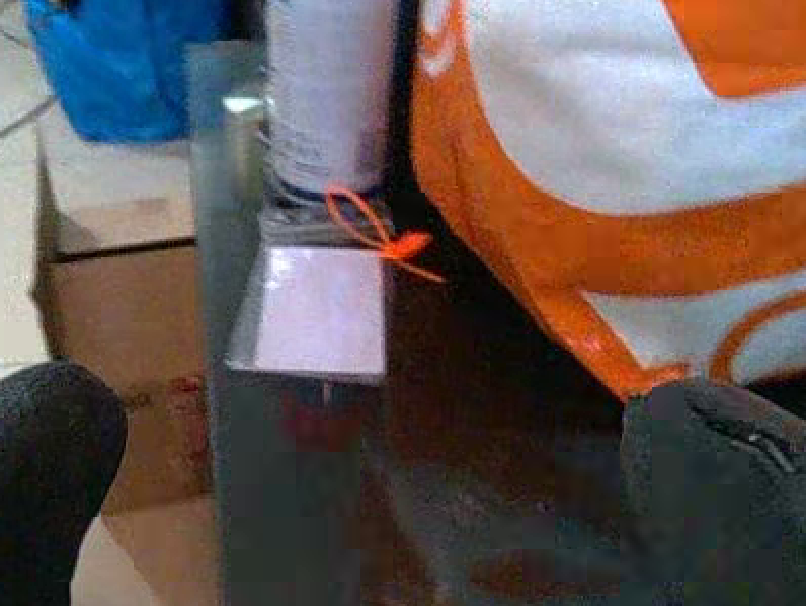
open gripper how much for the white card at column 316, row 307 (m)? 0.054
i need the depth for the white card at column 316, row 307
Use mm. 363
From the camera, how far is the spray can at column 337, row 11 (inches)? 13.6
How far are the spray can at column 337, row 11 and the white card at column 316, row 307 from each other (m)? 0.127
